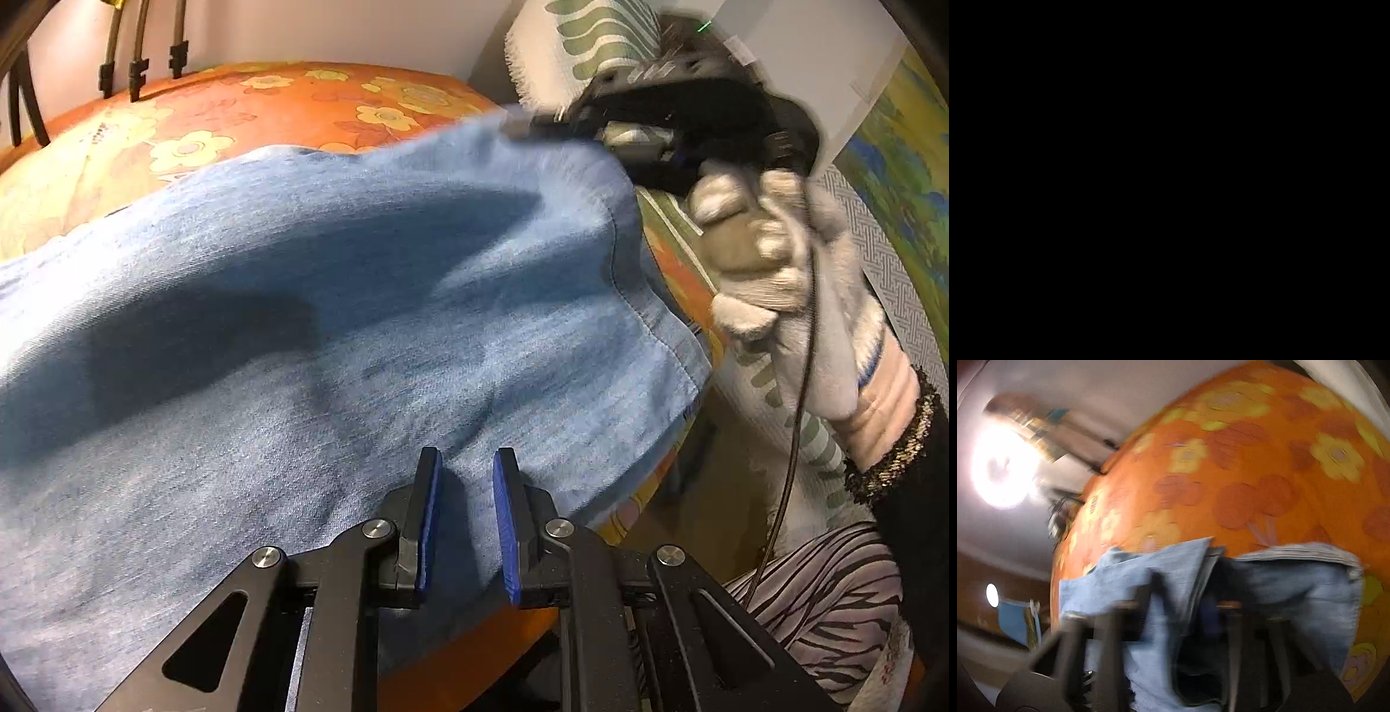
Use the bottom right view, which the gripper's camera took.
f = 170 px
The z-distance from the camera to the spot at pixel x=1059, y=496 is 50 centimetres.
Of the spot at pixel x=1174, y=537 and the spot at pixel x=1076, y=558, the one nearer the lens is the spot at pixel x=1174, y=537.
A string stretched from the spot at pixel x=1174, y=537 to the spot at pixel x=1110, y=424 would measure 42 centimetres.
